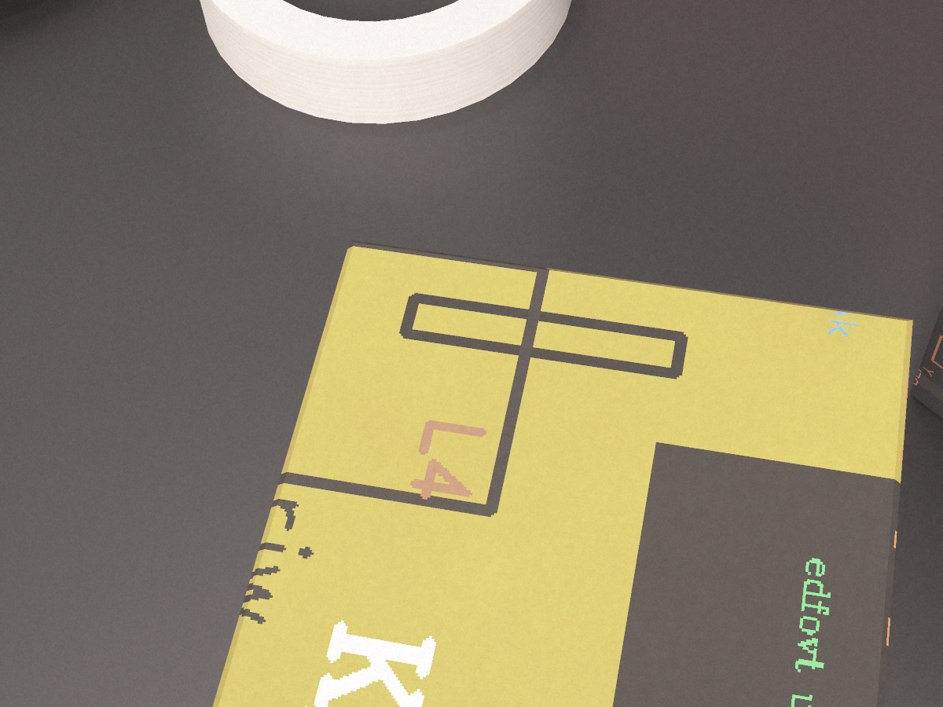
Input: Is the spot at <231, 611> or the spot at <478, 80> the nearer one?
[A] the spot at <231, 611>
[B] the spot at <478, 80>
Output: A
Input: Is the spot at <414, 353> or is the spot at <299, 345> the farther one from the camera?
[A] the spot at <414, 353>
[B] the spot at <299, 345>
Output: B
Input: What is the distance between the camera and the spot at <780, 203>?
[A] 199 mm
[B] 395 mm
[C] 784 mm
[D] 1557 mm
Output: B
